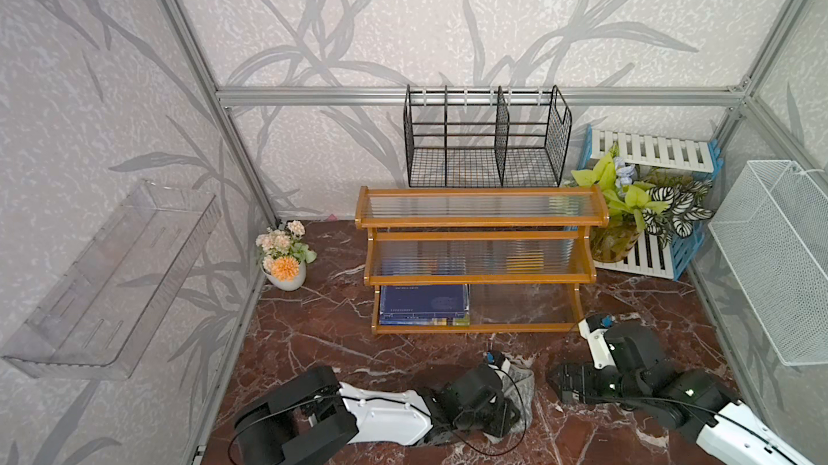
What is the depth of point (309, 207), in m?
1.241
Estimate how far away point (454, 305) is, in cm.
99.6
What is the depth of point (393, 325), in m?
0.994
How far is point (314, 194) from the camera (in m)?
1.205
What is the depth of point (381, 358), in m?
0.960
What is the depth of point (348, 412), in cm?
47.4
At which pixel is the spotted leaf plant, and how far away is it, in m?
(685, 208), 0.899 m
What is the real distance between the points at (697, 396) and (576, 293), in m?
0.487
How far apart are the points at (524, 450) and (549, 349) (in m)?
0.232
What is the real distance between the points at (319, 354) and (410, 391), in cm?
41.1
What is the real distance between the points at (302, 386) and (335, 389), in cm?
3.8
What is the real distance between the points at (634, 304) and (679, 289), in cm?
13.5
